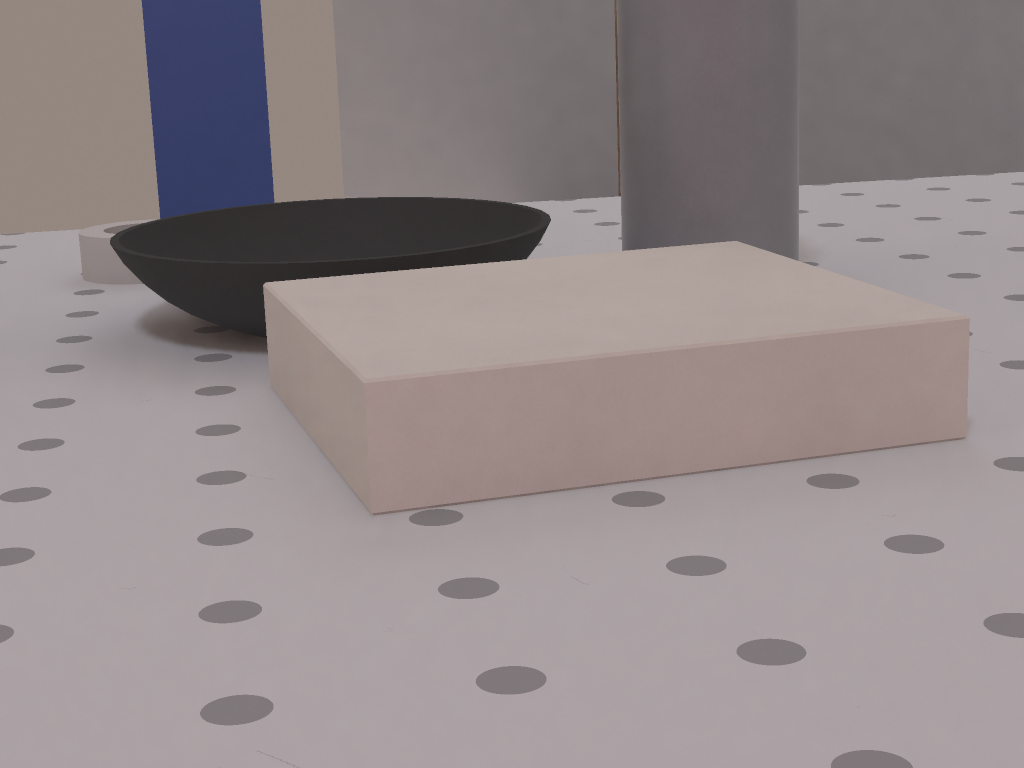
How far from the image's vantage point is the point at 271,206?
2.188ft

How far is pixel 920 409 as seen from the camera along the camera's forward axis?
425 millimetres

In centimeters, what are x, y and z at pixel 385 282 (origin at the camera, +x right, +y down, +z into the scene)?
(-3.7, -2.9, 49.8)

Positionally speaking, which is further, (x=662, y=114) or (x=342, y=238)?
(x=342, y=238)

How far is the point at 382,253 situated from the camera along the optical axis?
2.171 ft

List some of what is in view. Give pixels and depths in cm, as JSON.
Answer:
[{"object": "bowl", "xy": [314, 240], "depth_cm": 66.6}]

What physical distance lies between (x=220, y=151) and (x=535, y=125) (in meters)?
1.669

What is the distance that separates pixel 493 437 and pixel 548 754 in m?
0.133

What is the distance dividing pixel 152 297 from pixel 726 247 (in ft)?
0.801

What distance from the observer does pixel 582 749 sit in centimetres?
26.9

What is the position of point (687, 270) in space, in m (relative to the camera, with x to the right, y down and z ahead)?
(0.051, -0.033, 0.499)

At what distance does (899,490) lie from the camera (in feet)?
1.286

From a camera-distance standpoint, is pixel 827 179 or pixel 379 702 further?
pixel 827 179

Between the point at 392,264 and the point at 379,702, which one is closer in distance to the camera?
the point at 379,702

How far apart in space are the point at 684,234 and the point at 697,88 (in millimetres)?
51

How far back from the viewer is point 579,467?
40.0 cm

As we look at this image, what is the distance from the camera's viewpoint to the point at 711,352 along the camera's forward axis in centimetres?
40.4

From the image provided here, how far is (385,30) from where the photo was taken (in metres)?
5.714
